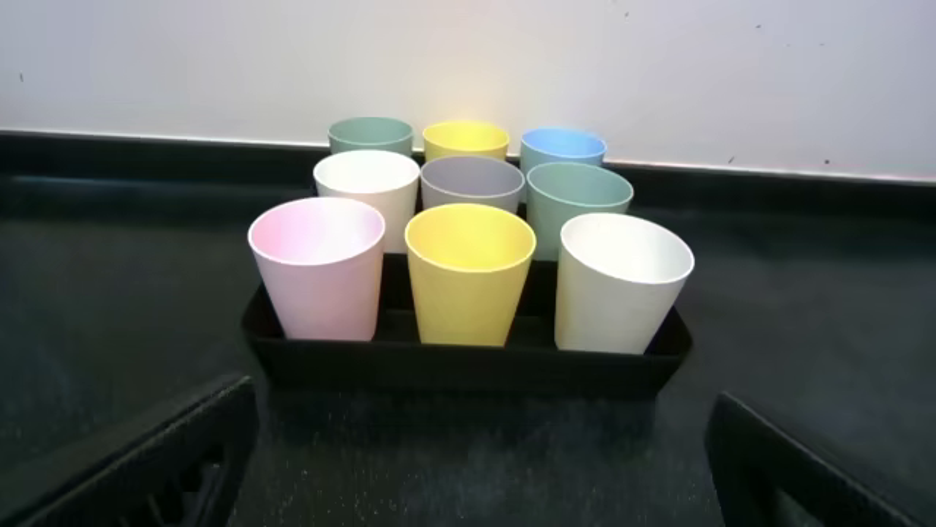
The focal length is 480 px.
Measured from the fingertips, the shallow black tray at 468,365 is 18.0 centimetres away.
